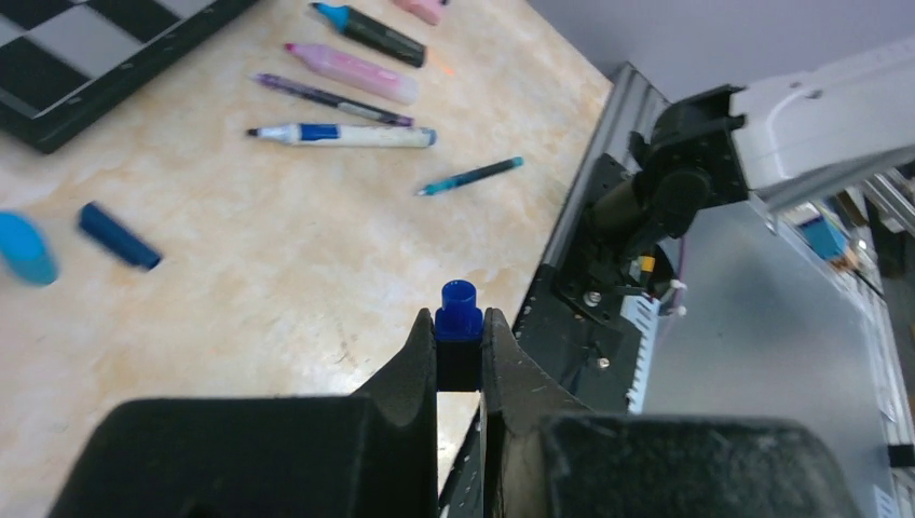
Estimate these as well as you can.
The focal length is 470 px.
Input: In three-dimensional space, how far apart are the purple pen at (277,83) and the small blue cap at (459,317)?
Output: About 10.7 inches.
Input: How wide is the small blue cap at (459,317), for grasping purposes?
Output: About 0.5 inches.
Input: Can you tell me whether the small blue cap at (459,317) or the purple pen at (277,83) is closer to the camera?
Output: The small blue cap.
